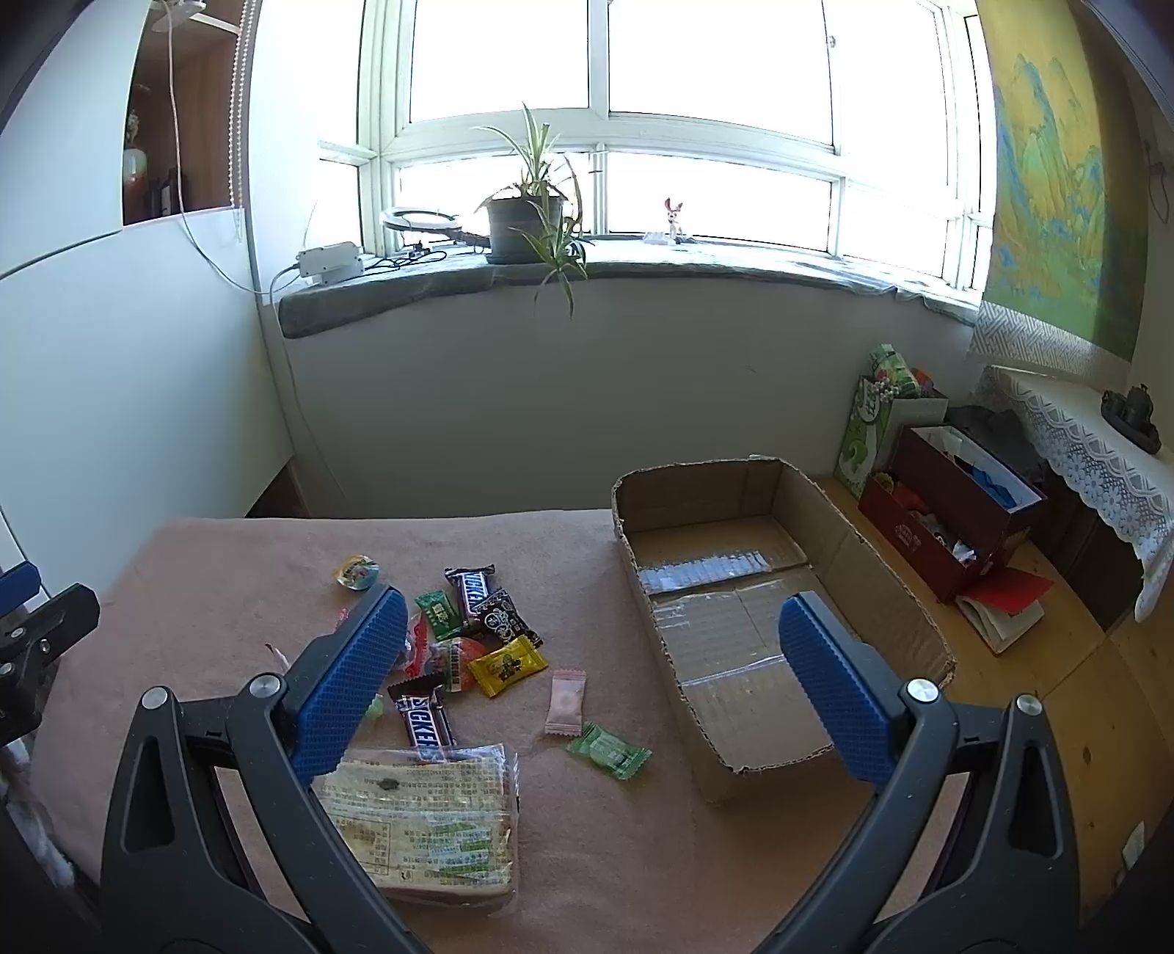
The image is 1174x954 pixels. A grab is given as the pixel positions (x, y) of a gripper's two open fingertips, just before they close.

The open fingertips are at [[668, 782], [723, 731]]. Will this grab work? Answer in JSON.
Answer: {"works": true}

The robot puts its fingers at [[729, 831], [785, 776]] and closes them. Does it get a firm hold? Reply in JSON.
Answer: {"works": false, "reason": "finger_hits_object"}

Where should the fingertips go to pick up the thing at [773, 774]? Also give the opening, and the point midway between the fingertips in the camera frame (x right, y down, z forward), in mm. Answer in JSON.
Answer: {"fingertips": [[655, 743], [701, 707]], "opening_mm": 34, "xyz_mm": [48, 141, 210]}

